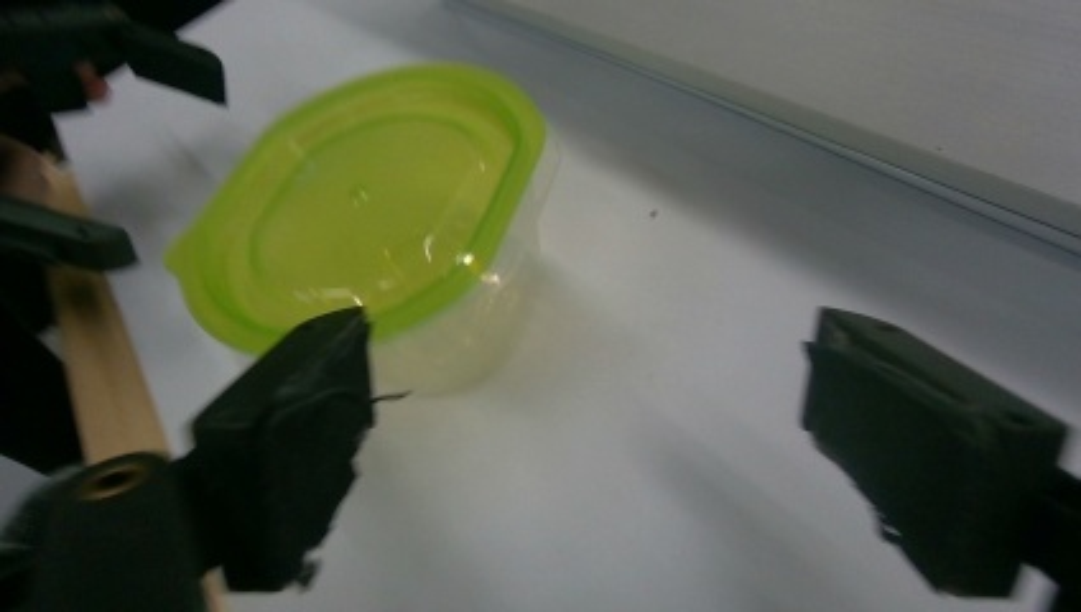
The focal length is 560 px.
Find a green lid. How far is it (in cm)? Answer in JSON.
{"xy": [358, 215], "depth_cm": 15.2}
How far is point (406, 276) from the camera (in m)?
0.136
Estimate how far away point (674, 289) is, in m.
0.182
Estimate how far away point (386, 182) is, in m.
0.156
